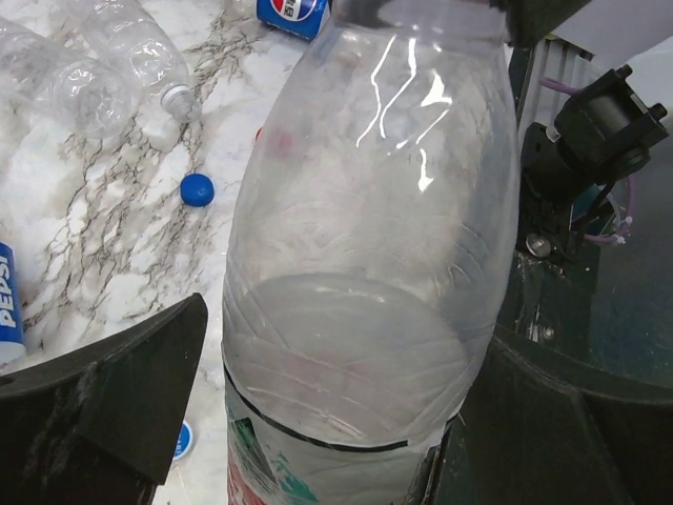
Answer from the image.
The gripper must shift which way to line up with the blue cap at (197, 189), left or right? left
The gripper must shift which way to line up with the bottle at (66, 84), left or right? left
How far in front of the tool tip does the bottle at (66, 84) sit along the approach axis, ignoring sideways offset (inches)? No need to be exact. 10
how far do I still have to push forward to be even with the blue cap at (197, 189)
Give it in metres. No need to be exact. 0.21
